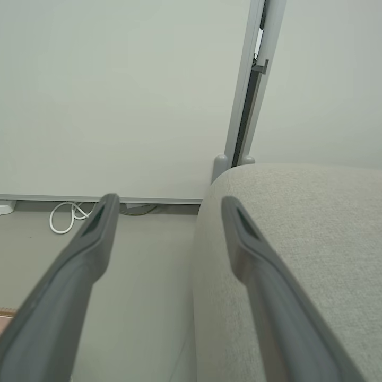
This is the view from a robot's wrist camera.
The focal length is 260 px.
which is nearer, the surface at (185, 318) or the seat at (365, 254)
seat at (365, 254)
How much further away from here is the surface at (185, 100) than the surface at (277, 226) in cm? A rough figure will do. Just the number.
34
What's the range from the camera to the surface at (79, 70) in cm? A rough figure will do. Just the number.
59
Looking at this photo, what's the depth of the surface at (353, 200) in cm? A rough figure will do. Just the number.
37
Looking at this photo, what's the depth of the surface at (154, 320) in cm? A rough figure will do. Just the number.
56
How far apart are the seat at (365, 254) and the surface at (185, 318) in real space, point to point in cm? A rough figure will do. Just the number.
42
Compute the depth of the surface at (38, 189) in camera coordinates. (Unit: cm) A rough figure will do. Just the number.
76
